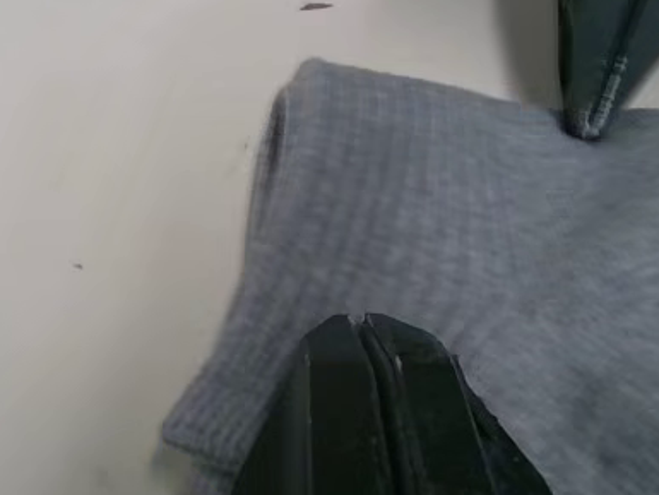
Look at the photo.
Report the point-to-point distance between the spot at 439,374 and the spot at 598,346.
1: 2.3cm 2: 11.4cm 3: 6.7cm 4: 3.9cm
4: 3.9cm
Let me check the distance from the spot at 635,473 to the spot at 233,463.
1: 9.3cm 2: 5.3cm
2: 5.3cm
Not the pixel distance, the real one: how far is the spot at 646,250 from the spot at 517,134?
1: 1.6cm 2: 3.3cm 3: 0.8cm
2: 3.3cm
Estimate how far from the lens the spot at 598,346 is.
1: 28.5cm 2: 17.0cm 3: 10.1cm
3: 10.1cm
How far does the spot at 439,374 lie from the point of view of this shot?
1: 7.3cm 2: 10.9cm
1: 7.3cm
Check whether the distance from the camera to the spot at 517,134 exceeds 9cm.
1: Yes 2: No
1: Yes
